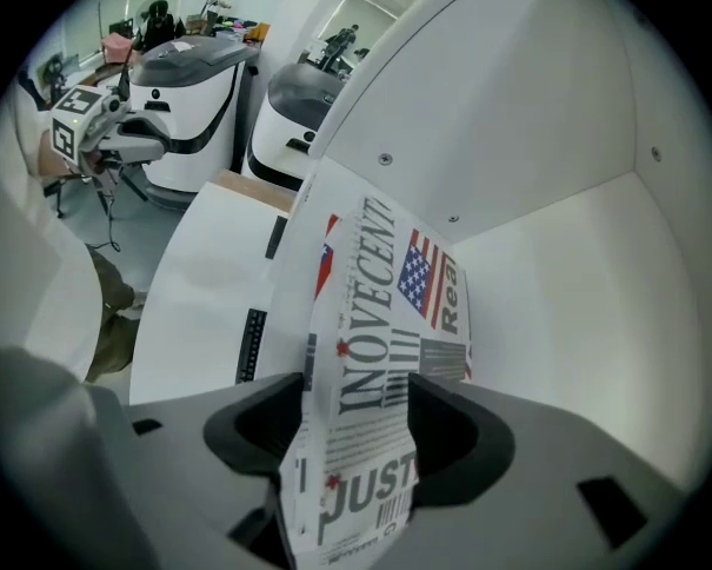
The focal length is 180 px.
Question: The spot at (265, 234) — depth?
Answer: 60.6 cm.

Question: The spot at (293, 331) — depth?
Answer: 11.3 cm.

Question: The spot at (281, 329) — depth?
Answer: 11.0 cm.

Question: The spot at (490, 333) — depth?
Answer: 18.5 cm.

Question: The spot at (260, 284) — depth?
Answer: 56.6 cm.

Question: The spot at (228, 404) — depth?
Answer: 5.5 cm.

